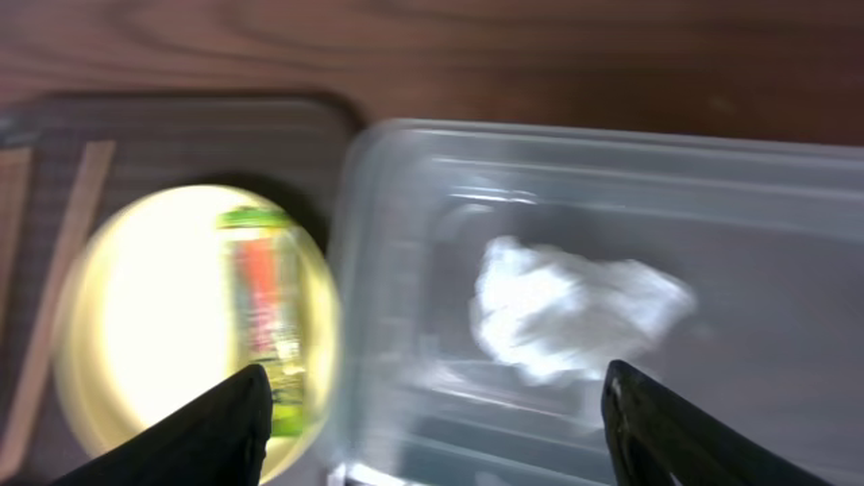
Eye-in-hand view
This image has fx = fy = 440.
Do you know how far the fingertips are from the white tissue @ (571, 312) in centimeters? -> The Euclidean distance from the gripper fingertips to the white tissue @ (571, 312) is 14.6 cm.
